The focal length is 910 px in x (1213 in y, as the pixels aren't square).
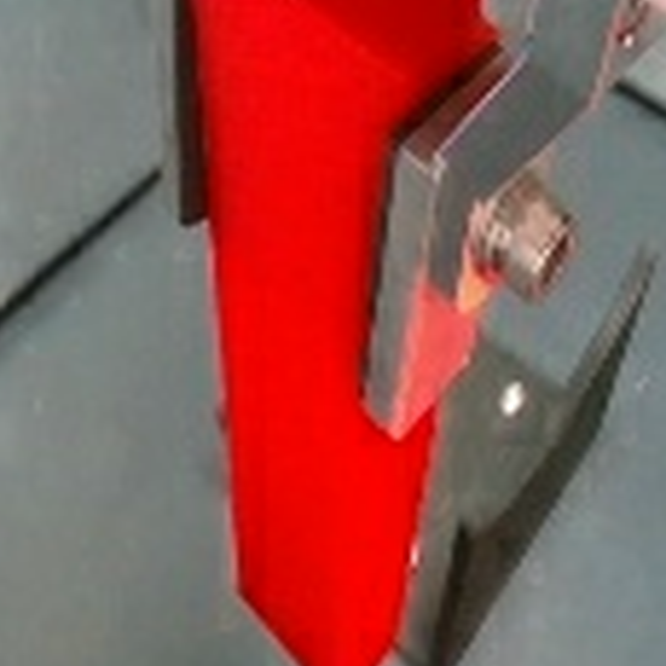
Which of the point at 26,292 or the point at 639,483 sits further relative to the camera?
the point at 26,292

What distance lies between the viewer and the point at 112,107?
43.9 cm

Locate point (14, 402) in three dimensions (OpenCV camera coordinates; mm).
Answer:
(-136, 22, 376)

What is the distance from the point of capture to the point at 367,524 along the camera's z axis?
0.182 metres

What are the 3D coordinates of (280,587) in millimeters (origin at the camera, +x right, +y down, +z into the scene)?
(-13, 46, 215)

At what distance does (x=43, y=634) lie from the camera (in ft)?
1.050

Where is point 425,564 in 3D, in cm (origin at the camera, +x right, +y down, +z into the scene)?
(3.4, 6.5, 33.9)

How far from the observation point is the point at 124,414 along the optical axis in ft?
1.237

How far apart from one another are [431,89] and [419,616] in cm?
23.3

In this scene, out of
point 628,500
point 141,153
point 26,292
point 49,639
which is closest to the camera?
point 49,639

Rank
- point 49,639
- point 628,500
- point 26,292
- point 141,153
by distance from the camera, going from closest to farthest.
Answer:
point 49,639 → point 628,500 → point 26,292 → point 141,153

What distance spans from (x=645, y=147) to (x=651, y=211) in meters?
0.039

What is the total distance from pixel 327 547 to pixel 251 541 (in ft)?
0.101

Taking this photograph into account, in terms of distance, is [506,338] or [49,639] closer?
[49,639]

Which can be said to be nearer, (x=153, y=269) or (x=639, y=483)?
(x=639, y=483)

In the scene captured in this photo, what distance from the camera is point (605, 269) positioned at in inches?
17.37

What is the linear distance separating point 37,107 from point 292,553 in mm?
271

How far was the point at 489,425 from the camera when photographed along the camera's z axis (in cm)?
37.7

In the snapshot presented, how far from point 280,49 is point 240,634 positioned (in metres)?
0.227

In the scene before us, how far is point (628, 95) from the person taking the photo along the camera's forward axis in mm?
517

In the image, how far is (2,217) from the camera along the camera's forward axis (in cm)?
39.8

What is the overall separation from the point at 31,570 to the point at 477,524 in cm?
17.1

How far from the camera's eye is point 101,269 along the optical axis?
42.2cm
